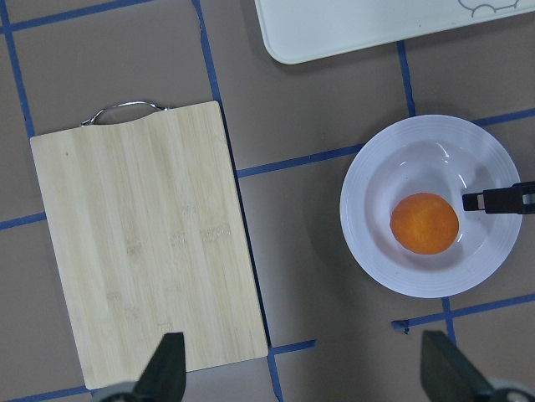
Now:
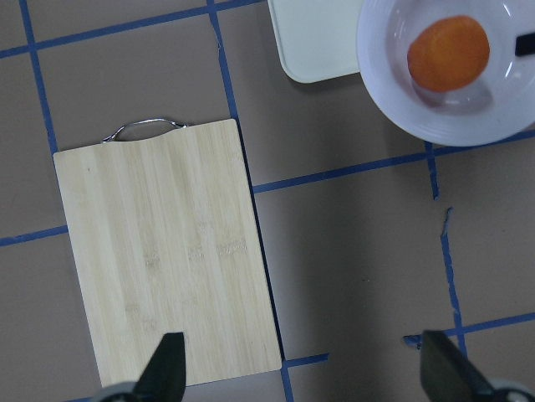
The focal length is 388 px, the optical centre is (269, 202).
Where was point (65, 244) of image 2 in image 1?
[44, 232]
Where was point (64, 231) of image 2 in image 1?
[43, 218]
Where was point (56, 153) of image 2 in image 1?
[33, 137]
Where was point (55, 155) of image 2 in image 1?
[32, 139]
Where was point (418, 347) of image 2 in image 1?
[406, 332]
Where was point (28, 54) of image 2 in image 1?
[3, 35]
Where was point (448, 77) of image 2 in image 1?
moved
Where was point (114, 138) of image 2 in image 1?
[93, 122]
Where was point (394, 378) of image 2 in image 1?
[381, 364]
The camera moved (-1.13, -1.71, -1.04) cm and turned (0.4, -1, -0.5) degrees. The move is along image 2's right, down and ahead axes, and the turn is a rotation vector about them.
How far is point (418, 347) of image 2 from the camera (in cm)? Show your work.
In image 1: (406, 332)
Lens distortion: small
Corrected for the turn = (406, 332) rotated by (-0.4, 1, 0.5) degrees = (413, 337)
Disparity in y = 337 - 347 = -10 px
Pixels from centre = 337 - 202 = 135 px
Depth = (focal length × move down - pixels from centre × move ahead) / disparity = (388 × (-1.71) - 135 × (-1.04)) / (-10) = (-663.48 - (-140.4)) / (-10) = -523.08 / (-10) = 52.3 cm
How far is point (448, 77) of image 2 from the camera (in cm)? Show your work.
In image 1: it moved, so can't triangulate
Estimated depth ≈ 37.6 cm
